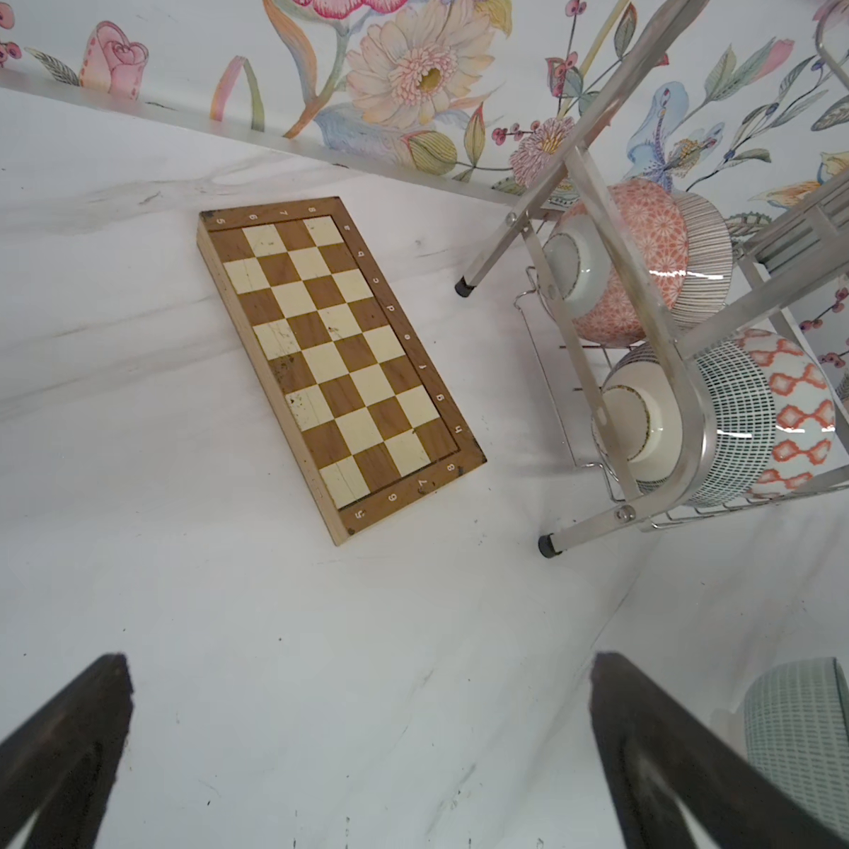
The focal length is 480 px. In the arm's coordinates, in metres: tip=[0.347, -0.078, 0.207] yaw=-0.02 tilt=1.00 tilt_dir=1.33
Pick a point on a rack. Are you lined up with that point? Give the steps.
Rack: at (692, 426)
Spot straight below the gripper: (237, 688)
Error right in the image: about 0.212 m
Error up in the image: about 0.115 m
Image right, in the arm's axes = (cos(yaw), sin(yaw)) = (cos(-0.02), sin(-0.02)) = (1.000, -0.020)
Image up, in the arm's axes = (-sin(yaw), cos(yaw)) = (0.020, 1.000)
Move = error right * image right + error up * image up = 0.212 * (1.000, -0.020) + 0.115 * (0.020, 1.000) = (0.214, 0.111) m
Goal = tip + move = (0.347, -0.078) + (0.214, 0.111) = (0.561, 0.033) m
Length of the move = sqrt(0.214^2 + 0.111^2) = 0.241 m
Lined up (within 0.02 m)? 0.241 >= 0.02, so no
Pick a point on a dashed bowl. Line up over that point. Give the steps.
Dashed bowl: at (734, 412)
Spot straight below the gripper: (237, 688)
Error right in the image: about 0.254 m
Error up in the image: about 0.131 m
Image right, in the arm's axes = (cos(yaw), sin(yaw)) = (cos(-0.02), sin(-0.02)) = (1.000, -0.020)
Image up, in the arm's axes = (-sin(yaw), cos(yaw)) = (0.020, 1.000)
Move = error right * image right + error up * image up = 0.254 * (1.000, -0.020) + 0.131 * (0.020, 1.000) = (0.257, 0.126) m
Goal = tip + move = (0.347, -0.078) + (0.257, 0.126) = (0.604, 0.048) m
Length of the move = sqrt(0.257^2 + 0.126^2) = 0.286 m
Lined up before the move (within 0.02 m)? 0.286 >= 0.02, so no
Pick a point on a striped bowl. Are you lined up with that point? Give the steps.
Striped bowl: at (709, 249)
Spot straight below the gripper: (237, 688)
Error right in the image: about 0.288 m
Error up in the image: about 0.258 m
Image right, in the arm's axes = (cos(yaw), sin(yaw)) = (cos(-0.02), sin(-0.02)) = (1.000, -0.020)
Image up, in the arm's axes = (-sin(yaw), cos(yaw)) = (0.020, 1.000)
Move = error right * image right + error up * image up = 0.288 * (1.000, -0.020) + 0.258 * (0.020, 1.000) = (0.293, 0.252) m
Goal = tip + move = (0.347, -0.078) + (0.293, 0.252) = (0.640, 0.174) m
Length of the move = sqrt(0.293^2 + 0.252^2) = 0.386 m
Lined up (within 0.02 m)? 0.386 >= 0.02, so no
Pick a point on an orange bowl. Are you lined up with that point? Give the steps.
Orange bowl: at (639, 242)
Spot straight below the gripper: (237, 688)
Error right in the image: about 0.218 m
Error up in the image: about 0.243 m
Image right, in the arm's axes = (cos(yaw), sin(yaw)) = (cos(-0.02), sin(-0.02)) = (1.000, -0.020)
Image up, in the arm's axes = (-sin(yaw), cos(yaw)) = (0.020, 1.000)
Move = error right * image right + error up * image up = 0.218 * (1.000, -0.020) + 0.243 * (0.020, 1.000) = (0.223, 0.239) m
Goal = tip + move = (0.347, -0.078) + (0.223, 0.239) = (0.570, 0.161) m
Length of the move = sqrt(0.223^2 + 0.239^2) = 0.327 m
Lined up (within 0.02 m)? 0.327 >= 0.02, so no
